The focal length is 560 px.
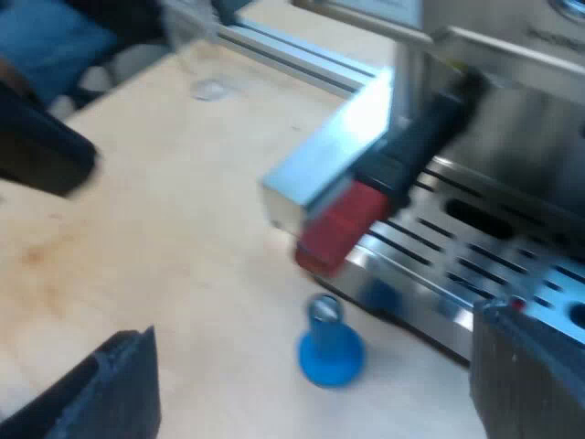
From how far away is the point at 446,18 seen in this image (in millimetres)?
250

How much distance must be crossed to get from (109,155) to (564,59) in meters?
0.483

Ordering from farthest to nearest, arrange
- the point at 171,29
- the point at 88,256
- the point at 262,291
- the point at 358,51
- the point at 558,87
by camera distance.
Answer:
1. the point at 358,51
2. the point at 171,29
3. the point at 88,256
4. the point at 262,291
5. the point at 558,87

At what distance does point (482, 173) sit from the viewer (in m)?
0.445

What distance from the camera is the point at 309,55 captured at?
0.633 meters

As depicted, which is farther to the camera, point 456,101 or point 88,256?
point 88,256

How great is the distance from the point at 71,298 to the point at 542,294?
372 mm

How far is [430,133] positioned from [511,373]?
0.195 metres

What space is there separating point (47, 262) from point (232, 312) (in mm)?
186

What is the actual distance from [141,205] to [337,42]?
1.069ft

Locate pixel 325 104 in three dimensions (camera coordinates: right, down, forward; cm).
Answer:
(2.8, -13.9, 61.8)

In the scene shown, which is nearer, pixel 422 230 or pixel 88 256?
pixel 422 230

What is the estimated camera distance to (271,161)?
567 mm

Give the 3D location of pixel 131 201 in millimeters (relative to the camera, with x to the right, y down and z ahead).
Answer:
(-166, -28, 549)

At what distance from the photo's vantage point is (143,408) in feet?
0.328

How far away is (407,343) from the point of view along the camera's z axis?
0.423 meters

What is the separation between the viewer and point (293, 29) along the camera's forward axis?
723mm

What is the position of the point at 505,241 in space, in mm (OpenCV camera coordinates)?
(147, 9, 404)

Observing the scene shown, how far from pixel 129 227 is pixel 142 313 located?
10.0cm

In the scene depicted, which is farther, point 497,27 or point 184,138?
point 184,138

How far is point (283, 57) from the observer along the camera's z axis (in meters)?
0.647

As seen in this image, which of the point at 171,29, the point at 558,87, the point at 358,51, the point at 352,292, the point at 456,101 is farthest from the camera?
the point at 358,51

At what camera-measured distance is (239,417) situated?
400 mm
